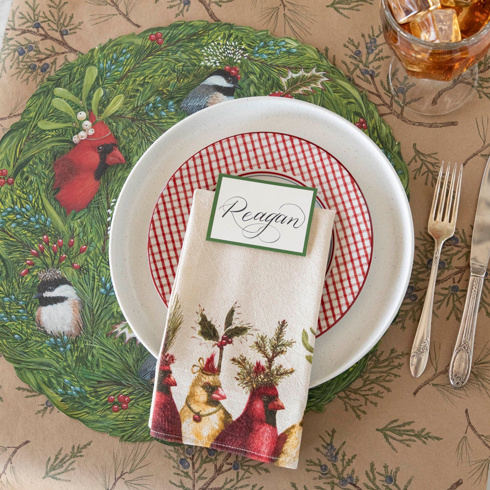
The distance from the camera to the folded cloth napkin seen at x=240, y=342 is 47.7 centimetres.
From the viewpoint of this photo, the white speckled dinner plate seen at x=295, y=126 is 52.2 centimetres away.
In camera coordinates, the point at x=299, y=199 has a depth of 49.0 centimetres.
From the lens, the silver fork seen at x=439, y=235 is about 52.7 centimetres away.
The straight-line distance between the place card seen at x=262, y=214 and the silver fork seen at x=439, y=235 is 17.5 centimetres.
